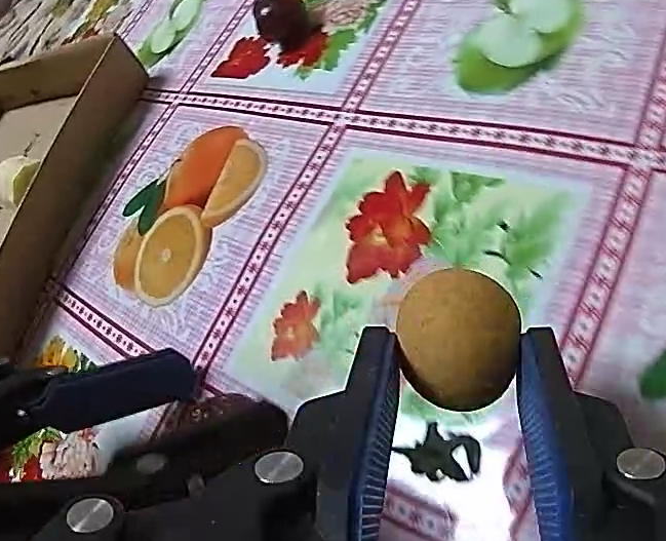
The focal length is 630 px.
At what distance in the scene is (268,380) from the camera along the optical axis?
207 millimetres

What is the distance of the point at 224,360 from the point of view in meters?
0.221

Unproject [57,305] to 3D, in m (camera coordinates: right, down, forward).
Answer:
(-0.137, 0.021, 0.294)

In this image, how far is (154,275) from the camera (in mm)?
265

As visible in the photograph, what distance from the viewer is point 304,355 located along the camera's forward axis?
204 mm

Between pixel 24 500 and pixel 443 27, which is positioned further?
pixel 443 27

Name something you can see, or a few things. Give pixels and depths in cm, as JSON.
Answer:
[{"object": "round tan-brown fruit", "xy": [460, 338], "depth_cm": 11.4}]

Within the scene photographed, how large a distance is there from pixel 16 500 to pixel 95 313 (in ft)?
0.519

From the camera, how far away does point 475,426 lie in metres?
0.163

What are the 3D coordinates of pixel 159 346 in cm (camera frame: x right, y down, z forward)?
(-6.9, 3.1, 24.2)

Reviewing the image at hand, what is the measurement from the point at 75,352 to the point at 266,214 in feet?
0.367

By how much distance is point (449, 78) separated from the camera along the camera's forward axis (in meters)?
0.230

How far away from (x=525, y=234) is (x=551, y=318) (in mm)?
30

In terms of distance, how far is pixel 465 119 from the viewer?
216 mm

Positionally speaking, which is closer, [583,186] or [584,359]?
[584,359]

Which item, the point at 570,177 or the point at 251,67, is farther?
the point at 251,67

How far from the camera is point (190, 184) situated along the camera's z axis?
283mm

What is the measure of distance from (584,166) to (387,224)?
68 mm
